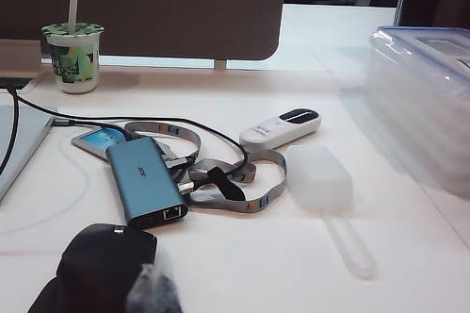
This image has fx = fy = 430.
1. What's the distance from my viewpoint to the phone at pixel (95, 141)?
About 51.7 cm.
2. With respect to the gripper, is the phone at pixel (95, 141) located on the left or on the right?
Left.
